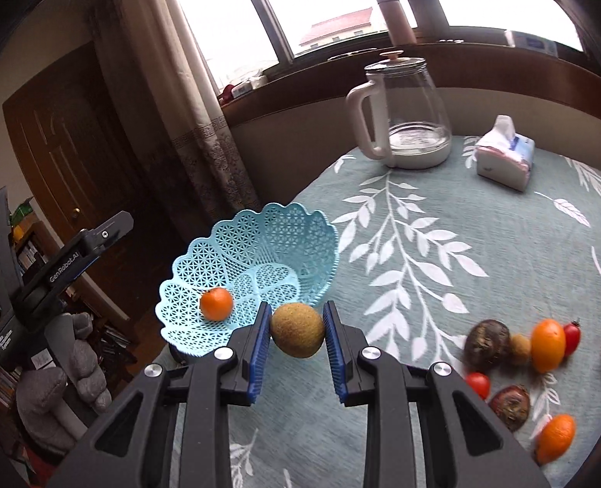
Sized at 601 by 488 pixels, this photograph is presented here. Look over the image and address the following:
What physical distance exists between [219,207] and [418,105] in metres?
1.01

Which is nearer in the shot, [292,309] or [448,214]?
[292,309]

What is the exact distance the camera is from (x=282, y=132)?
79.5cm

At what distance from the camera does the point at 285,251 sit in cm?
31.0

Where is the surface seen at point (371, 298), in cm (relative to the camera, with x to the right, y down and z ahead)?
(7.2, 5.5, 22.7)

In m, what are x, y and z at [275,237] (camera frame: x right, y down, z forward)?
(-0.034, -0.009, 0.319)

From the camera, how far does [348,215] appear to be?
328mm

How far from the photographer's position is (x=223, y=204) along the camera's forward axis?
1.12 meters

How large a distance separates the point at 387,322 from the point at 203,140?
0.92 metres

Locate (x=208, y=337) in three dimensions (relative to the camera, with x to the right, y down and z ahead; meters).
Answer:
(-0.097, 0.099, 0.225)

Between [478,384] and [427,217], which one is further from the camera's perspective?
[427,217]

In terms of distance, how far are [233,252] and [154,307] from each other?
169.2cm

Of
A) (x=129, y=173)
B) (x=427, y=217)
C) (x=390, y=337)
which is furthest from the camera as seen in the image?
(x=129, y=173)

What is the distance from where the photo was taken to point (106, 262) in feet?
4.10

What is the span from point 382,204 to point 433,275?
0.14 m

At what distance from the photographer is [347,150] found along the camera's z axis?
0.70m

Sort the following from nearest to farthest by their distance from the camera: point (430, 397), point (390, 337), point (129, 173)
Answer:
point (430, 397), point (390, 337), point (129, 173)

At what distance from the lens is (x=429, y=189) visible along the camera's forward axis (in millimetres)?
309

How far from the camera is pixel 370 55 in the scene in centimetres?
44.0

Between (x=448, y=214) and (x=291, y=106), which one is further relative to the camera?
(x=291, y=106)

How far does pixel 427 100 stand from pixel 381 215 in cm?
22.1

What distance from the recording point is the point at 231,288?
0.29 meters

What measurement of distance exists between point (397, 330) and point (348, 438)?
105mm
